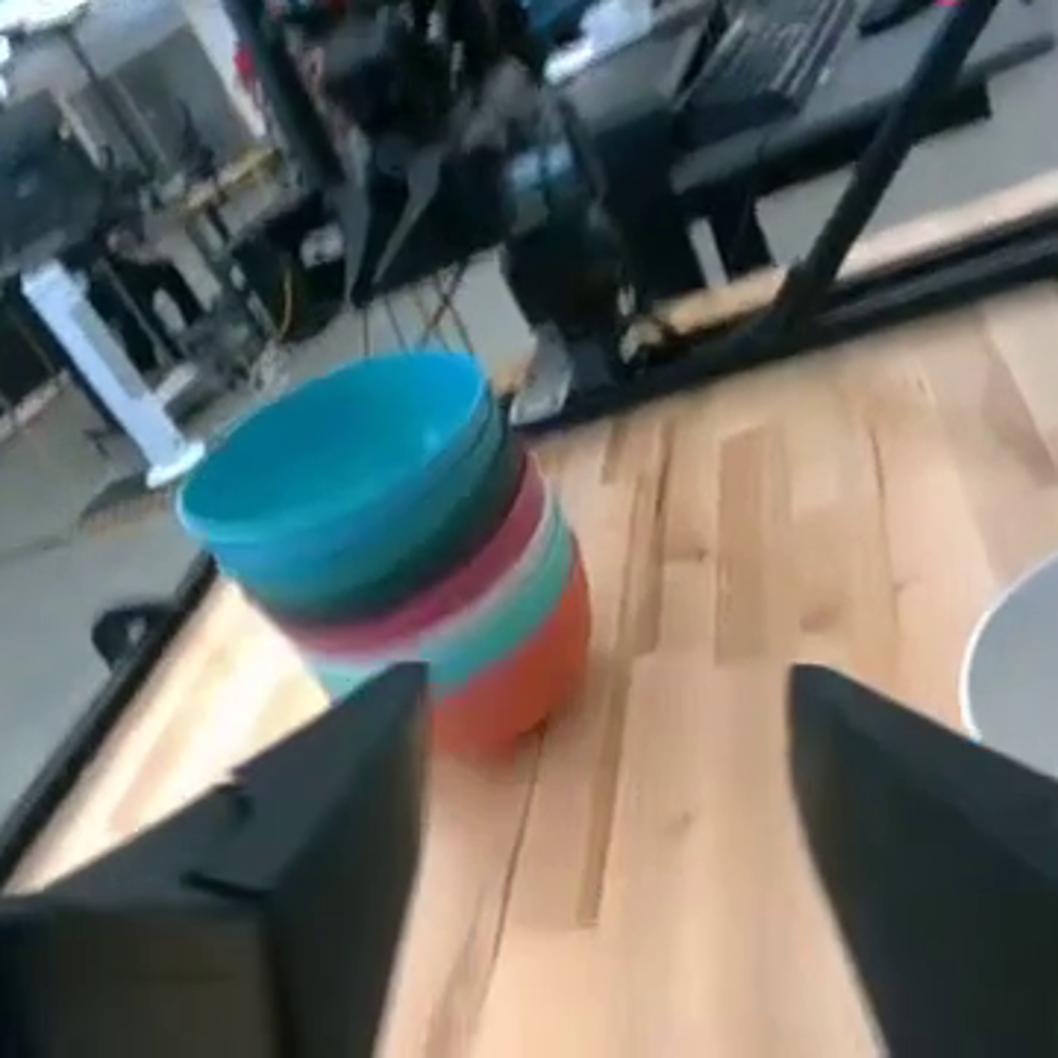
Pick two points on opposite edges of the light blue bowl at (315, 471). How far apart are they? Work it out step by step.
True size ≈ 14.1 cm
Edge pixels: (199, 536), (484, 378)
Size in the image = sqrt((484 - 199)^2 + (536 - 378)^2) = 326 px
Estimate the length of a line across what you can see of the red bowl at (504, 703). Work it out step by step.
True size ≈ 9.6 cm
Edge pixels: (453, 753), (590, 607)
Size in the image = sqrt((590 - 453)^2 + (753 - 607)^2) = 200 px
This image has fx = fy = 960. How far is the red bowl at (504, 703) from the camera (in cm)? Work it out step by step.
Distance from the camera = focal length * true size / size in the image = 960 * 9.6 / 200 = 46.1 cm
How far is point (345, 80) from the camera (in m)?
0.452
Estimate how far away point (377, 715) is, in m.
0.090
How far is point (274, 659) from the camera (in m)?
0.664
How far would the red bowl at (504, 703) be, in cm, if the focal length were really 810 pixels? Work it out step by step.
Distance from the camera = focal length * true size / size in the image = 810 * 9.6 / 200 = 38.9 cm
